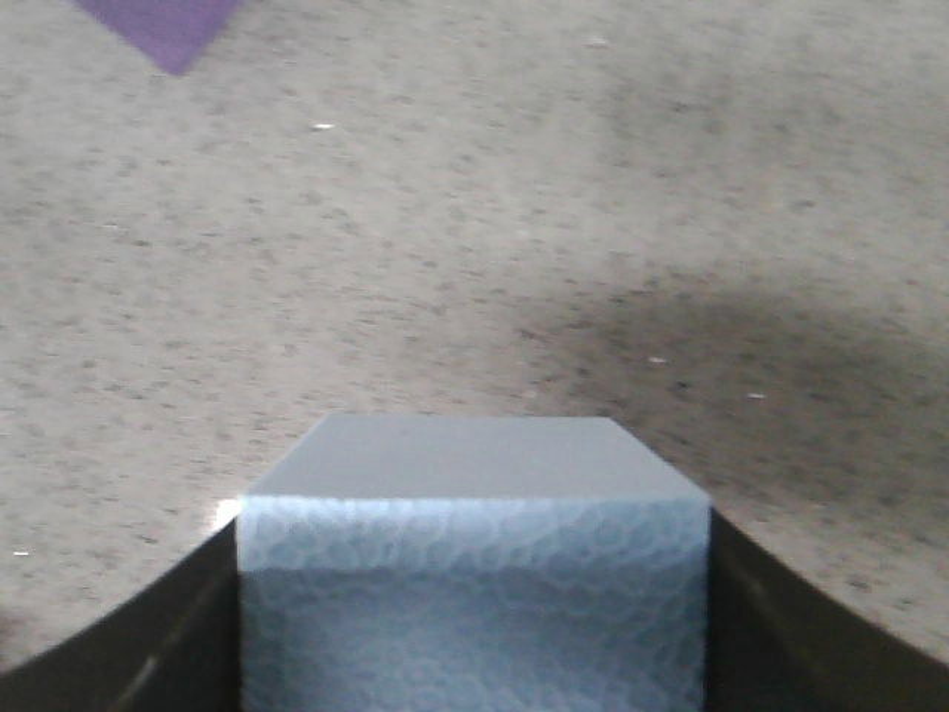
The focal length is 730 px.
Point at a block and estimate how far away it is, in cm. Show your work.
Pixel: (463, 564)
Opposite edges: (239, 563), (706, 563)
Apparent span = 706 - 239 = 467 px
Physical span ≈ 5.8 cm
Depth = focal length · physical span / apparent span = 730 · 5.8 / 467 = 9.1 cm
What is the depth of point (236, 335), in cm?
26.9
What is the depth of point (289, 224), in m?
0.27
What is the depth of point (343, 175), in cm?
26.7
